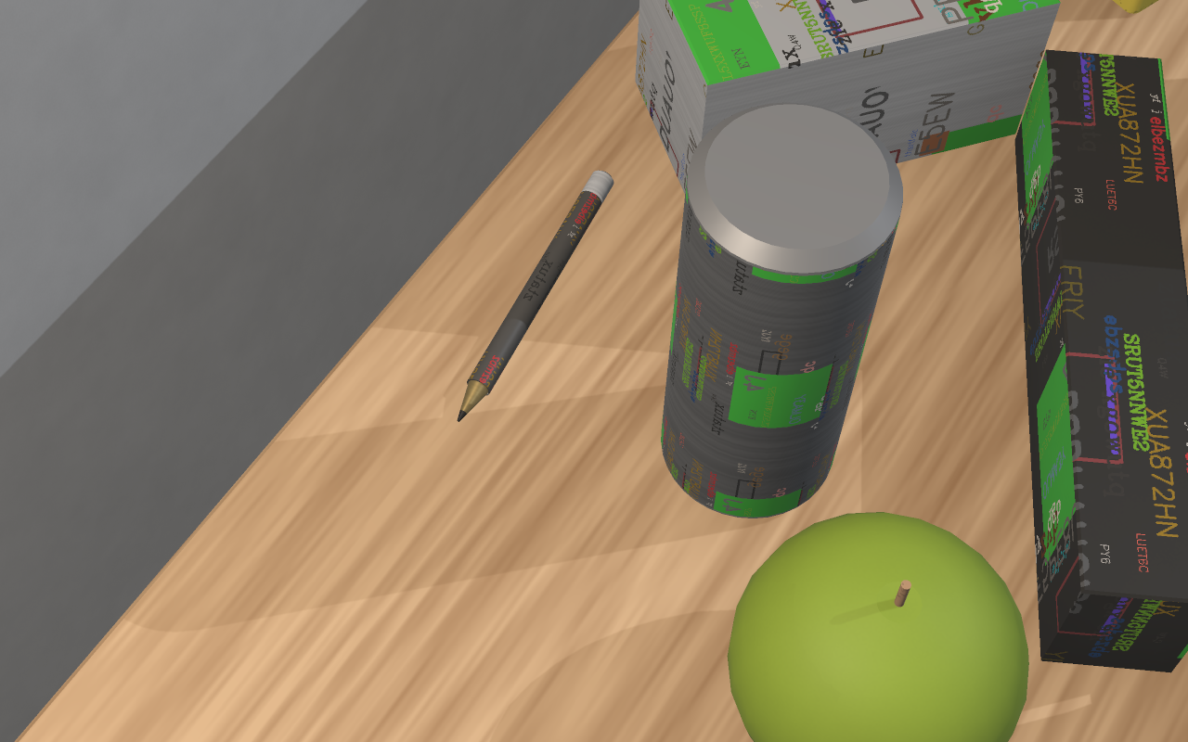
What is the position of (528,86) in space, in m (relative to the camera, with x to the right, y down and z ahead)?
(-0.049, -0.211, 1.299)

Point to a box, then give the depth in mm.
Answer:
(1105, 362), 502 mm

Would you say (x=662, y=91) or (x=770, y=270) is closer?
(x=770, y=270)

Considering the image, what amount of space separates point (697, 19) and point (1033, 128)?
0.120 m

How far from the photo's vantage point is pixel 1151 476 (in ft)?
1.583

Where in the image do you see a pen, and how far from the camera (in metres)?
(535, 290), 0.560 metres

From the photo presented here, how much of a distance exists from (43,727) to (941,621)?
24.8 cm

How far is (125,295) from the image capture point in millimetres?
951

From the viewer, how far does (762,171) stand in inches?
16.78

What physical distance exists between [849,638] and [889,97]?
208 millimetres

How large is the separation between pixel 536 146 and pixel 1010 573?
0.215 meters

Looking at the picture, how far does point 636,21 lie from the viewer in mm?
633

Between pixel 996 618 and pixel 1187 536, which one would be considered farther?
pixel 1187 536

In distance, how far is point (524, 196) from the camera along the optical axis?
590 millimetres

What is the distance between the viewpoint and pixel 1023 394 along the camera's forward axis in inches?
21.71

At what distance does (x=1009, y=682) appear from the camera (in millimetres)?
438

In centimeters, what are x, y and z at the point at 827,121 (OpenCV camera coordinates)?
(5.8, -6.2, 43.5)

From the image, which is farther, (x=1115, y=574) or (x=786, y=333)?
(x=1115, y=574)

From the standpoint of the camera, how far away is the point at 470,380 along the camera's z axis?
543 millimetres
